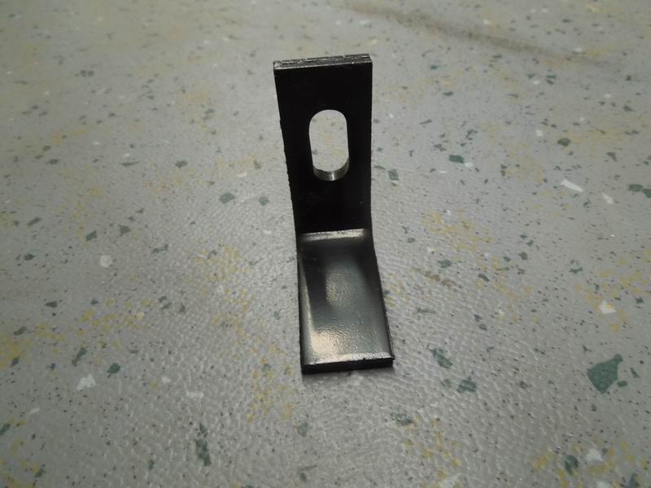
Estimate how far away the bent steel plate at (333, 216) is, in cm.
15.7
